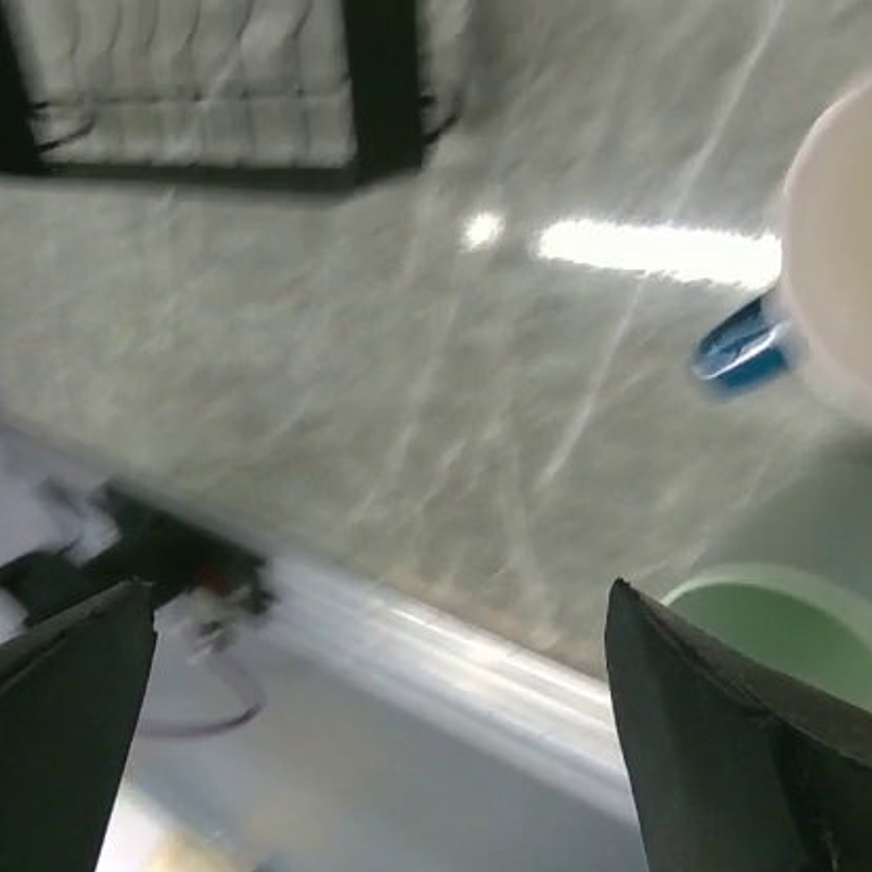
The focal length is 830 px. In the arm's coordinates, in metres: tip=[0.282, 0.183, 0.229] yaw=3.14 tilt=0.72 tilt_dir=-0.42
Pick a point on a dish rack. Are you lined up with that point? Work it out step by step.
Dish rack: at (314, 95)
Spot straight below the gripper: (782, 277)
Gap right in the image ≈ -0.218 m
Gap up in the image ≈ 0.039 m
Image right, in the arm's axes = (cos(yaw), sin(yaw)) = (cos(3.14), sin(3.14)) = (-1.000, 0.002)
Image up, in the arm's axes = (-sin(yaw), cos(yaw)) = (-0.002, -1.000)
Move = gap right × image right + gap up × image up = -0.218 × (-1.000, 0.002) + 0.039 × (-0.002, -1.000) = (0.218, -0.039) m
New position = tip + move = (0.282, 0.183) + (0.218, -0.039) = (0.500, 0.144) m
Distance to move = √(0.218² + (-0.039)²) = 0.221 m
Lined up (within 0.02 m)? 0.221 ≥ 0.02, so no
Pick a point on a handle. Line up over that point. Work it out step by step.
Handle: at (740, 357)
Spot straight below the gripper: (782, 277)
Gap right in the image ≈ 0.019 m (measured in the arm's xy plane; from this camera angle, the point appears left of the landing spot)
Gap up in the image ≈ 0.010 m (measured in the arm's xy plane; from this camera angle, the point appears below the landing spot)
Image right, in the arm's axes = (cos(yaw), sin(yaw)) = (cos(3.14), sin(3.14)) = (-1.000, 0.002)
Image up, in the arm's axes = (-sin(yaw), cos(yaw)) = (-0.002, -1.000)
Move = gap right × image right + gap up × image up = 0.019 × (-1.000, 0.002) + 0.010 × (-0.002, -1.000) = (-0.019, -0.010) m
New position = tip + move = (0.282, 0.183) + (-0.019, -0.010) = (0.263, 0.173) m
Distance to move = √((-0.019)² + (-0.010)²) = 0.021 m
Lined up to begin with (within 0.02 m)? 0.021 ≥ 0.02, so no
